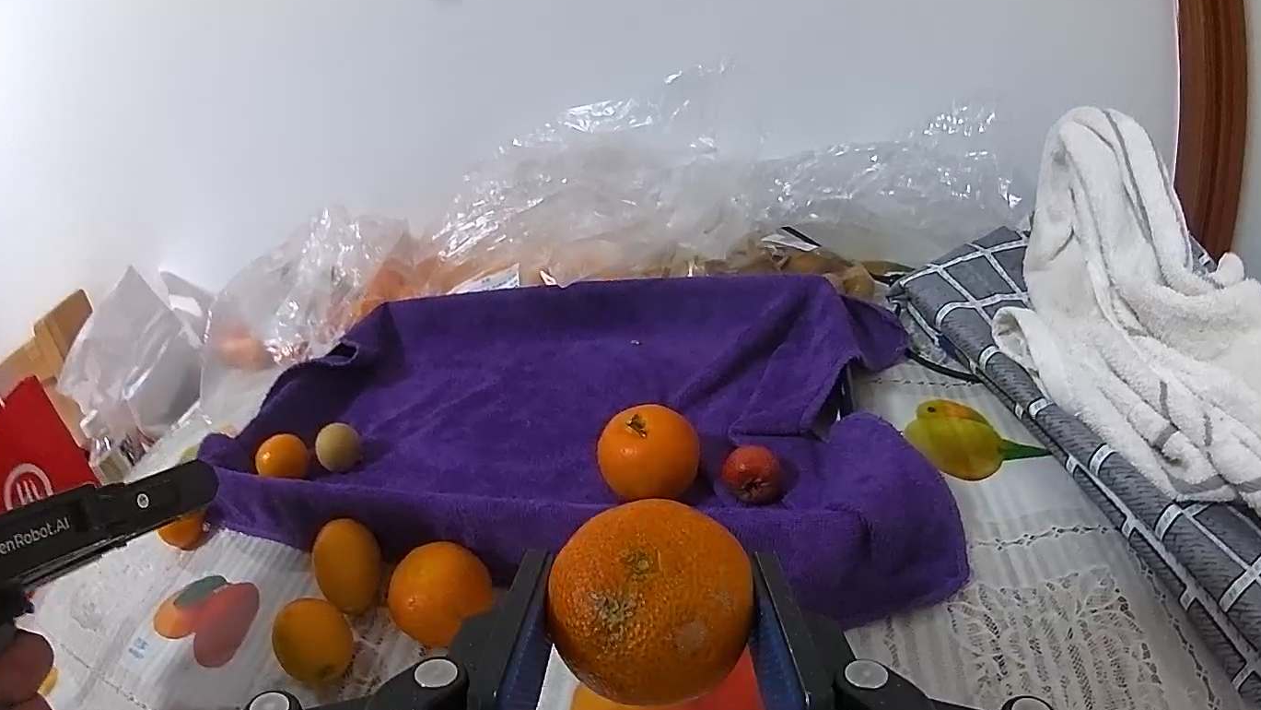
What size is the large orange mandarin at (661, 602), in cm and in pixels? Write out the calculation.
Physical size ≈ 3.8 cm
Opposite edges: (547, 602), (753, 602)
Size in pixels = 753 - 547 = 206 px
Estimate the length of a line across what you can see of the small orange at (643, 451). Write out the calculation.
Physical size ≈ 4.1 cm
Opposite edges: (597, 455), (700, 448)
Size in pixels = sqrt((700 - 597)^2 + (455 - 448)^2) = 103 px
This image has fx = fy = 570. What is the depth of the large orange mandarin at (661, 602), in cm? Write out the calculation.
Depth = focal length * physical size / size in pixels = 570 * 3.8 / 206 = 10.5 cm
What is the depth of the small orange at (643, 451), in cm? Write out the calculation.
Depth = focal length * physical size / size in pixels = 570 * 4.1 / 103 = 22.7 cm
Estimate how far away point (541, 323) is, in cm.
37.4
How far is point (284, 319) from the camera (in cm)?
40.8
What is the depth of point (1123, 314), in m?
0.195
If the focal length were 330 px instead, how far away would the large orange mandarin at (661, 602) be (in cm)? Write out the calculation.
Depth = focal length * physical size / size in pixels = 330 * 3.8 / 206 = 6.1 cm
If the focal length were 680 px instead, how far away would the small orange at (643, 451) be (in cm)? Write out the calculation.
Depth = focal length * physical size / size in pixels = 680 * 4.1 / 103 = 27.1 cm
